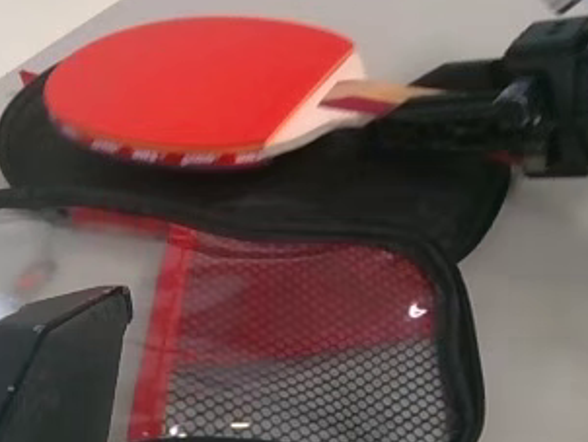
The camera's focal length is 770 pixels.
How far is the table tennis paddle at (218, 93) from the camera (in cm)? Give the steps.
True size ≈ 19.6 cm
Opposite edges: (43, 93), (437, 93)
Size in the image = 437 - 43 = 394 px
Depth = focal length · true size / size in the image = 770 · 19.6 / 394 = 38.3 cm
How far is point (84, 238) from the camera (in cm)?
36.2
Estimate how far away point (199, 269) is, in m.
0.331
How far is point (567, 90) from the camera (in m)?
0.297
